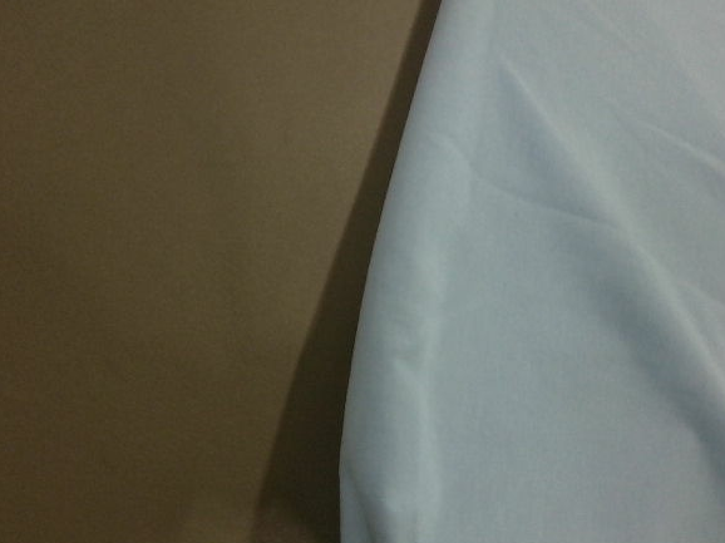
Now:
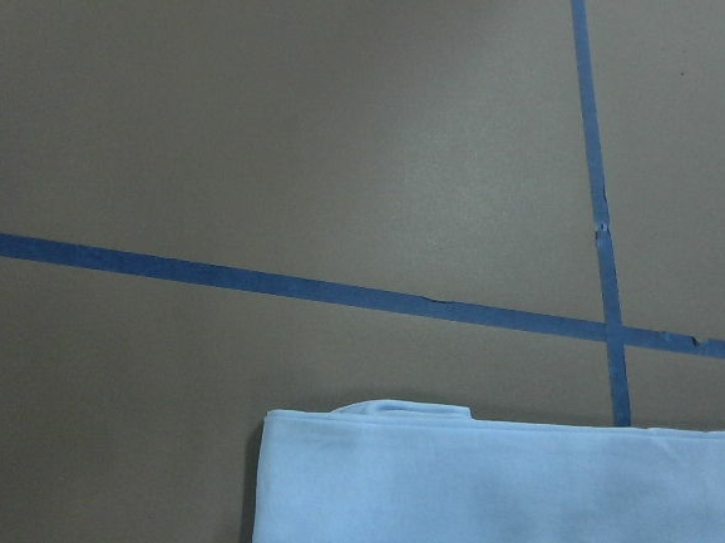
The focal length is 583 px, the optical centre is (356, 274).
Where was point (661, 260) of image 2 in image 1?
out of view
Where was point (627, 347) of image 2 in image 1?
out of view
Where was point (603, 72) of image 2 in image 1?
out of view
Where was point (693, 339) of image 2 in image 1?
out of view
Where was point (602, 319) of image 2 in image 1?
out of view
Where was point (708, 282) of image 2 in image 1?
out of view
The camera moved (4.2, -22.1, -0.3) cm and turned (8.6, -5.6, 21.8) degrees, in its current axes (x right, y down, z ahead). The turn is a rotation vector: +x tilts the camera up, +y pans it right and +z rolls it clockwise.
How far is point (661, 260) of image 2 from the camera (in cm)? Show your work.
In image 1: out of view, so can't triangulate
Depth: about 32.3 cm
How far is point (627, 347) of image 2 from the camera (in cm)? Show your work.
In image 1: out of view, so can't triangulate
Depth: about 29.8 cm
